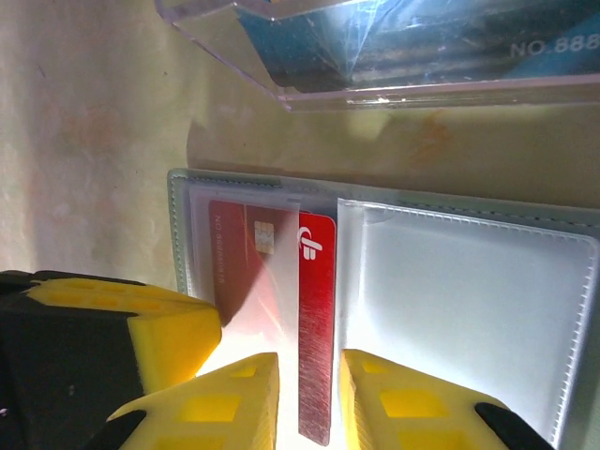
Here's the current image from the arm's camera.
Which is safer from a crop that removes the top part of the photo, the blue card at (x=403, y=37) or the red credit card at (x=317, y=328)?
the red credit card
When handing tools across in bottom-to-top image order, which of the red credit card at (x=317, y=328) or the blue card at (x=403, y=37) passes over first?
the red credit card
